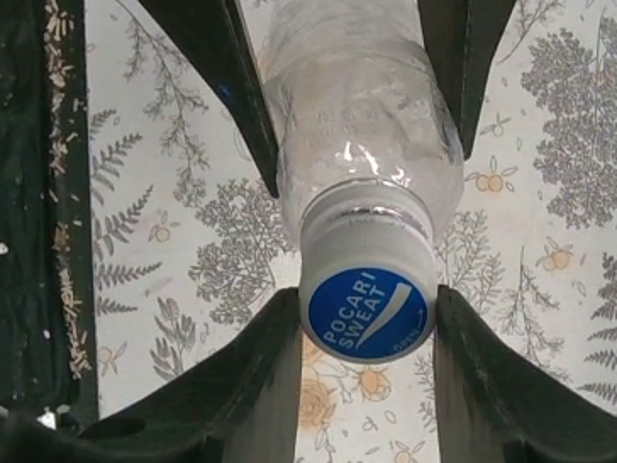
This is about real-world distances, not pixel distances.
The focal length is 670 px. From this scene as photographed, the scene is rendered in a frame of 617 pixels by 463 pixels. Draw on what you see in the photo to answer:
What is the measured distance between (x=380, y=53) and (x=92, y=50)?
0.252 metres

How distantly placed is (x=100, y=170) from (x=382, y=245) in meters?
0.279

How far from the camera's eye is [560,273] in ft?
1.271

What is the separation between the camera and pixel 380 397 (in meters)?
0.384

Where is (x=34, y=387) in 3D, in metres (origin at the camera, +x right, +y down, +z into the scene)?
(-0.150, 0.086, 0.384)

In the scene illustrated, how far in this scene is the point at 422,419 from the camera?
38.5cm

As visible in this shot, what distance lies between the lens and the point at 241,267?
38.2 cm

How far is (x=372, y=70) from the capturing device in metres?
0.173

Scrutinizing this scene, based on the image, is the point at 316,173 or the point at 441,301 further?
the point at 316,173

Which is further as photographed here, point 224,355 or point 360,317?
point 360,317

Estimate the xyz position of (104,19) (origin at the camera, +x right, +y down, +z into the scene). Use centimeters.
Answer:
(-11.3, -11.8, 38.0)

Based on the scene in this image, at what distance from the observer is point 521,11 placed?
0.387 meters

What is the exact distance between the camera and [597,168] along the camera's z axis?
388mm

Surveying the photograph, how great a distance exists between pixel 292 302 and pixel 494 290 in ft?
0.923

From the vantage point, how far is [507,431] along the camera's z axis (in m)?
0.069

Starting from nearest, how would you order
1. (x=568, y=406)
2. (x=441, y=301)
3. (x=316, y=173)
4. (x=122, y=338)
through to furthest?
(x=568, y=406) → (x=441, y=301) → (x=316, y=173) → (x=122, y=338)

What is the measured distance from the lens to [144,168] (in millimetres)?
381

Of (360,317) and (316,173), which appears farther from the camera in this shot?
(316,173)

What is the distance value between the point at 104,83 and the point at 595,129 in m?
0.288

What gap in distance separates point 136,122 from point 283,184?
0.750 ft

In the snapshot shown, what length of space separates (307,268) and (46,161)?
29.1 cm

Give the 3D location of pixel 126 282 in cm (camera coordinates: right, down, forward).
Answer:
(-10.0, 2.8, 38.0)

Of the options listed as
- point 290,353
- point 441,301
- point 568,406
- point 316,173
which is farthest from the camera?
point 316,173
